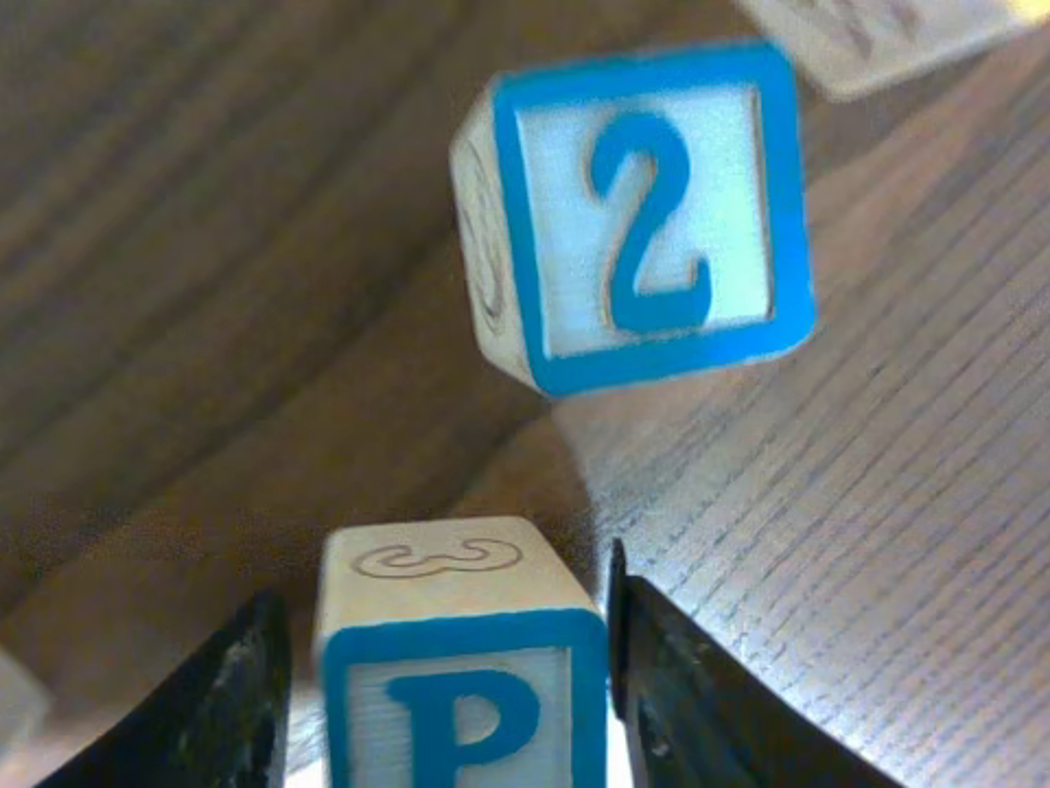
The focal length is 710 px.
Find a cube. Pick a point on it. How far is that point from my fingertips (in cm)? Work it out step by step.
Where the fingertips would meet: at (438, 651), depth ≈ 9.5 cm
Cube: at (458, 627), depth ≈ 7.3 cm
Ahead = object depth − fingertip depth = 7.3 − 9.5 = -2.2 cm
Right of the fingertips ≈ 0.2 cm
Down from the fingertips ≈ -1.1 cm
Total distance = √(ahead² + right² + down²) = √((-2.2)² + 0.2² + (-1.1)²) = 2.5 cm
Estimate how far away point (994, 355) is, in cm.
10.6
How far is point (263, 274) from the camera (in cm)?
9.2
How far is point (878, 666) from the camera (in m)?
0.111
